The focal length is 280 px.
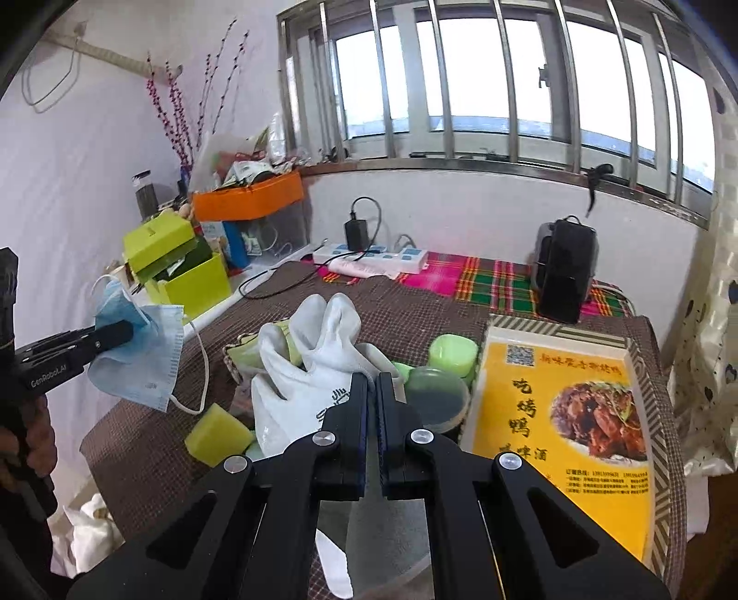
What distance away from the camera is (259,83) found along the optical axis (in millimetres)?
587

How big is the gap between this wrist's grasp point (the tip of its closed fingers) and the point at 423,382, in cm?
12.7

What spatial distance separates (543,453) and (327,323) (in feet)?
0.772

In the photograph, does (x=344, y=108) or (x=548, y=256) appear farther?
(x=344, y=108)

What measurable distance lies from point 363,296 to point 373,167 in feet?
1.139

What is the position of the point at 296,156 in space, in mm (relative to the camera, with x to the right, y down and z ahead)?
(-178, -388, 629)

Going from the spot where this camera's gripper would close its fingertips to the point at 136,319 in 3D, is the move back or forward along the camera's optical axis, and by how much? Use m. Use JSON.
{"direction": "forward", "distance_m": 0.044}

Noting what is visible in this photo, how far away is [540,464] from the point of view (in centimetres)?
19.8

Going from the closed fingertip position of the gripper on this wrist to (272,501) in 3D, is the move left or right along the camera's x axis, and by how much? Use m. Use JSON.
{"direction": "left", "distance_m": 0.023}

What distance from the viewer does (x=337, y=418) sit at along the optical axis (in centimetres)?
9.2

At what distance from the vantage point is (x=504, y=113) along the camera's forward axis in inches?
17.96

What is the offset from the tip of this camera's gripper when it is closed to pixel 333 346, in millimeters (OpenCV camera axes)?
(-18, -18, 10)

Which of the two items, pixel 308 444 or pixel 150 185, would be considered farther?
pixel 150 185

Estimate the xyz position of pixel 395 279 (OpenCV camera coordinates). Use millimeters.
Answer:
(55, -60, 553)

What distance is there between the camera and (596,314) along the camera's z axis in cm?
38.8

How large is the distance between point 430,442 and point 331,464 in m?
0.029

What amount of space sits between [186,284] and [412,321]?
43.5 cm

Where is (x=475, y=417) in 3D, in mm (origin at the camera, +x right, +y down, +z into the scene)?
(111, 110, 261)

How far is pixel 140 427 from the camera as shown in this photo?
0.274 m

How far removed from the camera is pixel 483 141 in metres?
0.514

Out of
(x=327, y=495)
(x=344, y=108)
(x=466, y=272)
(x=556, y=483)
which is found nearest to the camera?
(x=327, y=495)

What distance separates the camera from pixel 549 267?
0.387 meters

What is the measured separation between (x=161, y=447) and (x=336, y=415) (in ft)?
1.053

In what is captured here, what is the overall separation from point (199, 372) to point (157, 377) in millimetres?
218

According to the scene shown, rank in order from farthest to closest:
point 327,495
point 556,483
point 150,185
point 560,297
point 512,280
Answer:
point 150,185
point 512,280
point 560,297
point 556,483
point 327,495

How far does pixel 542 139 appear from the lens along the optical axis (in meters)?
0.464

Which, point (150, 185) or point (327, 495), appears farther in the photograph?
point (150, 185)
